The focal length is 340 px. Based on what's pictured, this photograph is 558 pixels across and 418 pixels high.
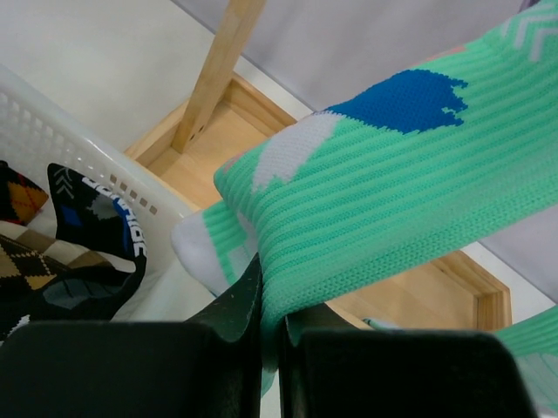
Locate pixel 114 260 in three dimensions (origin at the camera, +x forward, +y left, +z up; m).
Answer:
(0.315, 0.152, -0.045)

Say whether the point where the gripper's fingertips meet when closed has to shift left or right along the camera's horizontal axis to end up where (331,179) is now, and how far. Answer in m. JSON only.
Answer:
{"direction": "right", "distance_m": 0.019}

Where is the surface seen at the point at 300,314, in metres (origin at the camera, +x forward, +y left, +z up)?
(0.081, -0.005, -0.025)

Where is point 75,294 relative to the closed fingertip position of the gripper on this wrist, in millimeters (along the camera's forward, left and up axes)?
(69, 127, -33)

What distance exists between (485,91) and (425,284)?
0.495 meters

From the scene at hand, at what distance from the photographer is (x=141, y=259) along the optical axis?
23.2cm

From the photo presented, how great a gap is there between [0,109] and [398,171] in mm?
322

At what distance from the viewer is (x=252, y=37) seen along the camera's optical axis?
60.3 cm

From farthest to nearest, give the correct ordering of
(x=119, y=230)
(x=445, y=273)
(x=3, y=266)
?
(x=445, y=273), (x=119, y=230), (x=3, y=266)

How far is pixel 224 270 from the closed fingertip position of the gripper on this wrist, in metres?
0.024

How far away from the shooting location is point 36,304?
201 millimetres

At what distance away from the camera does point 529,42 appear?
9.3 cm

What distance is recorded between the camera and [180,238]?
16.7cm

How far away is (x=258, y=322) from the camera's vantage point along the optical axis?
7.6 centimetres

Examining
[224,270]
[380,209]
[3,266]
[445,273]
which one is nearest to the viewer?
[380,209]

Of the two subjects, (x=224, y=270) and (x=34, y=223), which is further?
(x=34, y=223)

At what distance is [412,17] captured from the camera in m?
0.488

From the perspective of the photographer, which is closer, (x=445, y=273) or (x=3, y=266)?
(x=3, y=266)

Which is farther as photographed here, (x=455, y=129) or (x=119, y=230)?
(x=119, y=230)

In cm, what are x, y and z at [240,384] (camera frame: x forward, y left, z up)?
(5.4, 0.6, -2.7)

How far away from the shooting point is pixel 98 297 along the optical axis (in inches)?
8.46

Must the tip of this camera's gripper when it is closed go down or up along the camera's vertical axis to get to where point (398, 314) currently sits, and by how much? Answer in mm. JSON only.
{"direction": "down", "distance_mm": 124}

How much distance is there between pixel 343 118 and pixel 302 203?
0.095 feet

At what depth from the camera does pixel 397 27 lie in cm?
50.4

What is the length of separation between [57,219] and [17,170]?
0.056 m

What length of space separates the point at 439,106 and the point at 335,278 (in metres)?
0.056

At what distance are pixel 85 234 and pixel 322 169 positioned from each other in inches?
10.95
